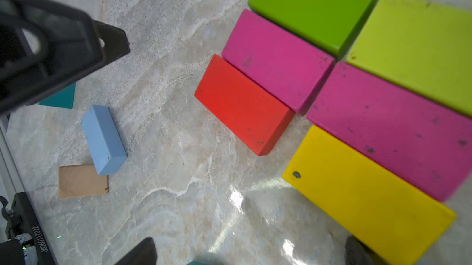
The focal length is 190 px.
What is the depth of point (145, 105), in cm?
17.5
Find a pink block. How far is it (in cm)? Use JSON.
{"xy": [431, 145], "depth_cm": 7.4}
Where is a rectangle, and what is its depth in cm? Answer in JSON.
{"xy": [393, 217], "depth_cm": 7.9}
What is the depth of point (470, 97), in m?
0.070
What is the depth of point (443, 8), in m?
0.073
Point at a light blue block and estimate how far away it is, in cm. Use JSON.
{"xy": [107, 151], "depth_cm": 17.3}
